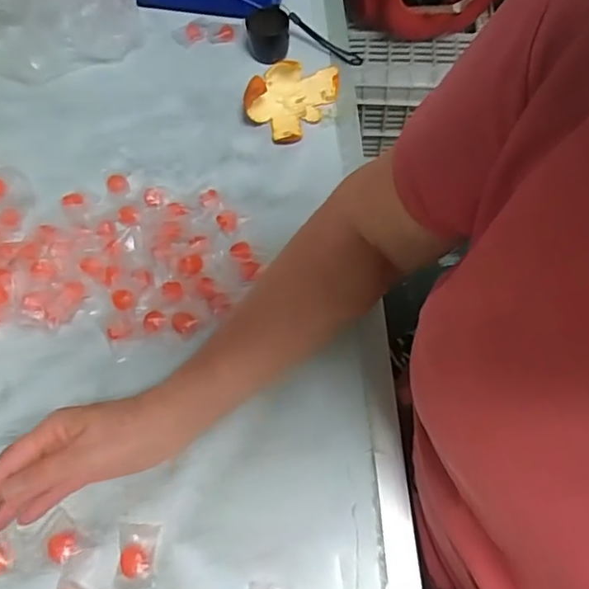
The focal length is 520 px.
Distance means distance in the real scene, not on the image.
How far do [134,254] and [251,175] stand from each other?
0.153m

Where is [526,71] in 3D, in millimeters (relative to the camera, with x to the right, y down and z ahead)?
(105, -101, 223)

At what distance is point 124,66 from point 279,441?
50.1cm

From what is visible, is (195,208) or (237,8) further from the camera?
(237,8)

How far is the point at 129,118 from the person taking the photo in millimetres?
617

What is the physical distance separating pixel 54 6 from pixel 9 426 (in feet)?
1.634

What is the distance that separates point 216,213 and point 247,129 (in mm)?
128

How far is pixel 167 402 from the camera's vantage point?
408 millimetres

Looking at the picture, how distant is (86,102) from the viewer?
24.92 inches

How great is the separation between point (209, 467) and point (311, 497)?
0.089 m

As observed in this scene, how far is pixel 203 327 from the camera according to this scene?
0.495 m

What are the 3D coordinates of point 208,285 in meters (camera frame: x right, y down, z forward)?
(-0.084, -0.010, 0.507)

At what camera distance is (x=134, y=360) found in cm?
48.7

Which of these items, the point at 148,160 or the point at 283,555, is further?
the point at 148,160

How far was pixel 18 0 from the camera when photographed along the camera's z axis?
63.0cm

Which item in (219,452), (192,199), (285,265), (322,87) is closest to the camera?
(285,265)

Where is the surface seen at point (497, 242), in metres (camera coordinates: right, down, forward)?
(0.093, -0.024, 0.234)

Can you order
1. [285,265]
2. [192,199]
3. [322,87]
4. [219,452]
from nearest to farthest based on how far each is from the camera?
[285,265] < [219,452] < [192,199] < [322,87]

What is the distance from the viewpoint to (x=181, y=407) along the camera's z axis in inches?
16.13

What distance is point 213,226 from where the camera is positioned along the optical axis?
55.0cm

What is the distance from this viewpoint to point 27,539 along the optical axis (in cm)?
42.6

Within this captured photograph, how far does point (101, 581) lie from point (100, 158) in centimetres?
42.4

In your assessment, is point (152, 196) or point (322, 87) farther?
point (322, 87)
